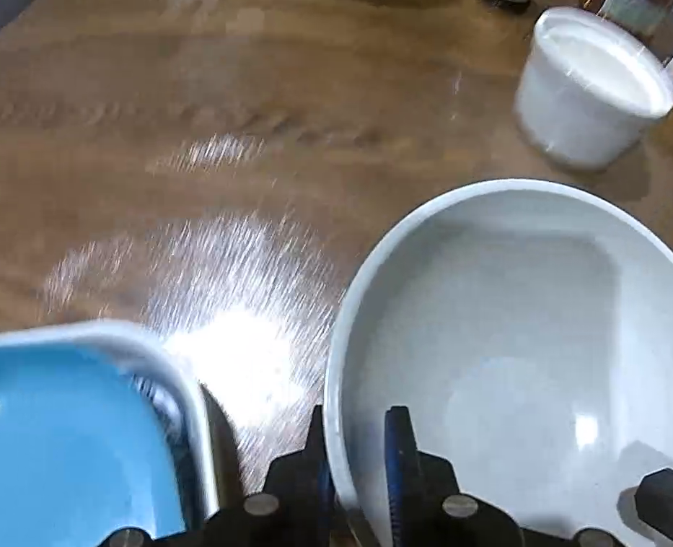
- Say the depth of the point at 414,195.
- 20.9 cm
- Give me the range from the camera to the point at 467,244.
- 14.0 cm
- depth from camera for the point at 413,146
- 22.4 cm
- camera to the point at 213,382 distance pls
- 16.7 cm
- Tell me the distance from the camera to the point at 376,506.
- 10.4 cm
